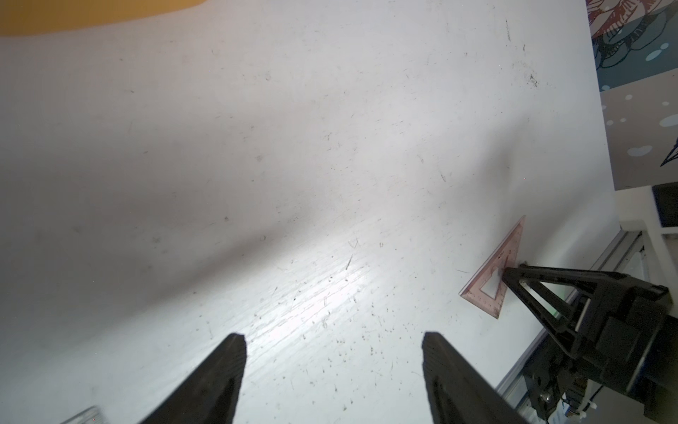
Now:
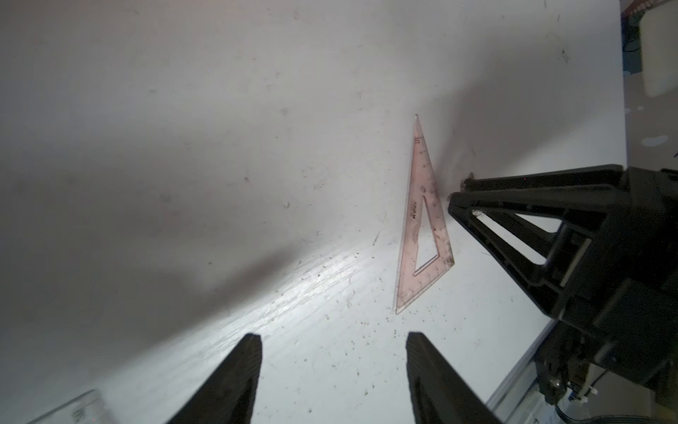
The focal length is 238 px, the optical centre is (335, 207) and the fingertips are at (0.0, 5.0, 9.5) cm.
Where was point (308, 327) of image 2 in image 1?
[286, 346]
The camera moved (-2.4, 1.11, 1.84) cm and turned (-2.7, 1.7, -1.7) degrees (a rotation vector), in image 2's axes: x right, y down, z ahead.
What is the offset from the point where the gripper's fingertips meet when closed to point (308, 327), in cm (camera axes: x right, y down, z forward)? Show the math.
Same point in image 1: (286, 346)
Lens distortion: small
With the camera's turn undone = (286, 346) rotated by (2.7, -1.7, 1.7) degrees = (276, 331)
Parallax in x = 276 − 308 = -32 px
Pixels from centre = 276 − 335 = -59 px
Depth = (focal length × move right − pixels from centre × move ahead) / parallax = (238 × (-2.4) − (-59) × 1.84) / (-32) = (-571.2 − (-108.56)) / (-32) = -462.64 / (-32) = 14.5 cm
Right of the camera ≈ -1.6 cm
Down from the camera ≈ 6.8 cm
Offset = (right, down, depth) − fingertips = (-1.6, 6.8, 14.5) − (0.0, 5.0, 9.5) = (-1.6, 1.8, 5.0) cm
Would closing now pinch that exact spot? no
